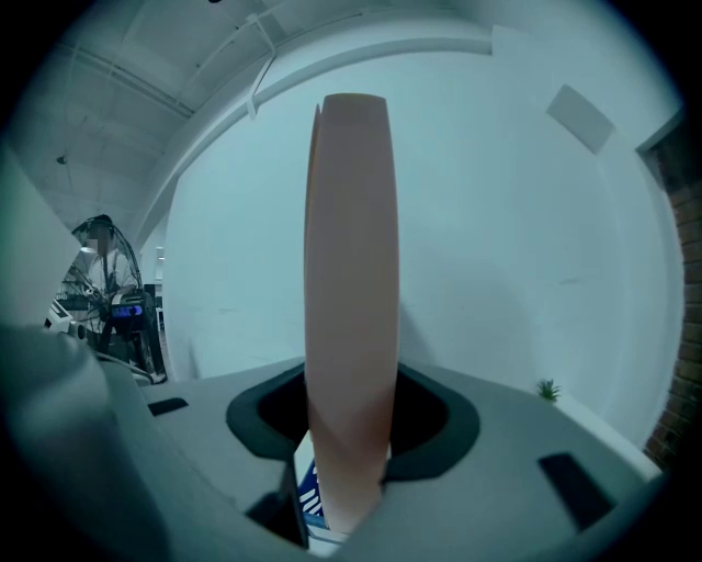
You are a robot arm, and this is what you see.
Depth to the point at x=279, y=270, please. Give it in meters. around 0.440 m
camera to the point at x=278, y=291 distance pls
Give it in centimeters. around 43.8 cm
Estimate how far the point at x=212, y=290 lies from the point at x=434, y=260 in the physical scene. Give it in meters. around 0.771 m
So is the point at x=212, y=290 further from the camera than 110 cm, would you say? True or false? false
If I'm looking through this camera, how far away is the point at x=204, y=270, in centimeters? around 57.9 cm
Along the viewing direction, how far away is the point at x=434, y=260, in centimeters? around 32.0 cm
